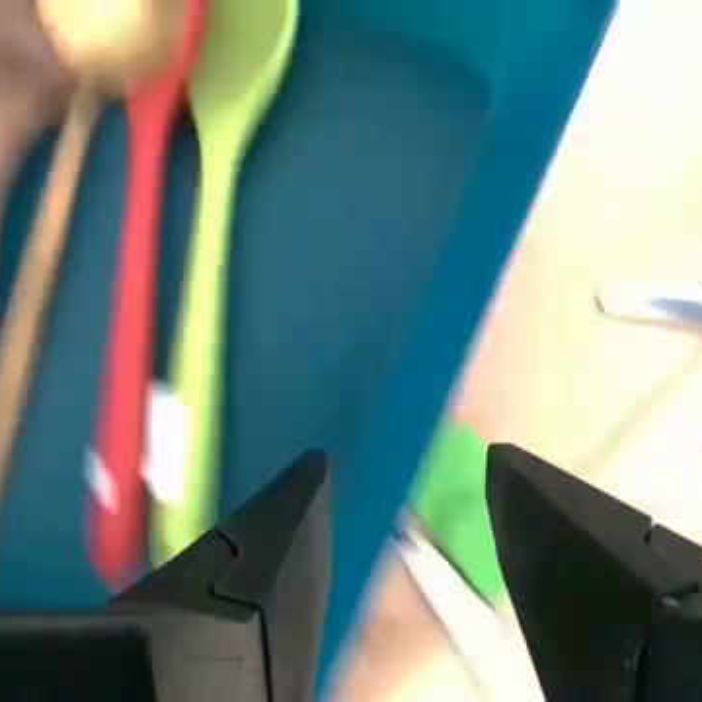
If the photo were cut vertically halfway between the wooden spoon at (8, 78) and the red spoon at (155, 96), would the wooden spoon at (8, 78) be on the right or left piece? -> left
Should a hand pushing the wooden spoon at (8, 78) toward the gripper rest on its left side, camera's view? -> yes
